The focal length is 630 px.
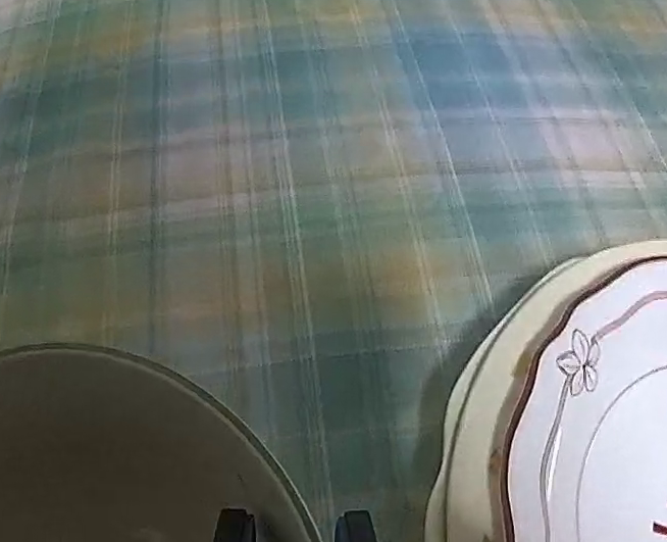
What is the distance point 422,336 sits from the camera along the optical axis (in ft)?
0.794

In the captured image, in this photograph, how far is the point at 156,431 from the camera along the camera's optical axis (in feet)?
0.431

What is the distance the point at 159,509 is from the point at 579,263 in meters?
0.162

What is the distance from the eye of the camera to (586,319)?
19.0 centimetres

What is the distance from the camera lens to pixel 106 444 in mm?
137

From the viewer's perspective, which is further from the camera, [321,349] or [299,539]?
[321,349]

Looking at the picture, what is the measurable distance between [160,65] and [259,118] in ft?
0.235

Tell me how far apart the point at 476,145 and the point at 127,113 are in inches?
6.78

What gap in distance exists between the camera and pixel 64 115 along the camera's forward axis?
30.3 centimetres

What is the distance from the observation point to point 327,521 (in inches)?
8.09

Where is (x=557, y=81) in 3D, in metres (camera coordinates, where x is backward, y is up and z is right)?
(-0.323, 0.108, 0.123)

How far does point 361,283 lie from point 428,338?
35mm

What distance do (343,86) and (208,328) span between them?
146 mm

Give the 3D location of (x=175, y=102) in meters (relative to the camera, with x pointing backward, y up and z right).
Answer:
(-0.305, 0.087, -0.078)

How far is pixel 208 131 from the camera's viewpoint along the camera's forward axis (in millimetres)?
294

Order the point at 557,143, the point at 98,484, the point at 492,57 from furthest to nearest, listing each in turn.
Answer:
the point at 492,57, the point at 557,143, the point at 98,484

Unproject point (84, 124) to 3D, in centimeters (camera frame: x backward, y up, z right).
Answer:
(-29.9, 7.9, -12.5)

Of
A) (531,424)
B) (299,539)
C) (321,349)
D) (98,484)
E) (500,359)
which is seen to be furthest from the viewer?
(321,349)

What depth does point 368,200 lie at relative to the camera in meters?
0.275

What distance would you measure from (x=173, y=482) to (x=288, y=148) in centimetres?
18.8

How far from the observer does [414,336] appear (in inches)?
9.52

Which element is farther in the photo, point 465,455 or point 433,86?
point 433,86

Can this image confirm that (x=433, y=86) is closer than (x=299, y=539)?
No
